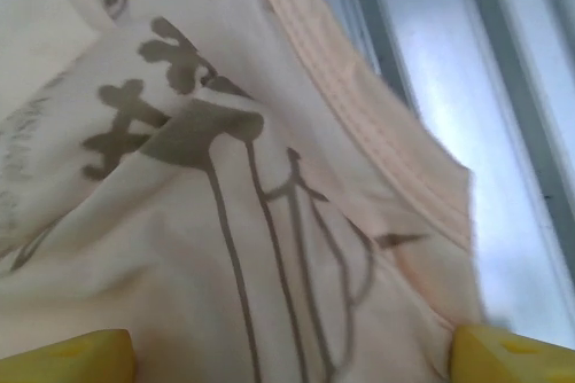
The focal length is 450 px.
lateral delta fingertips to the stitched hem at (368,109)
right 18 mm
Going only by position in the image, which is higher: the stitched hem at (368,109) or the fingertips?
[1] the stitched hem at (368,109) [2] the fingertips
[1]
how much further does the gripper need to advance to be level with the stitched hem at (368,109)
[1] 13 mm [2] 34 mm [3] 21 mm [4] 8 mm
[2]
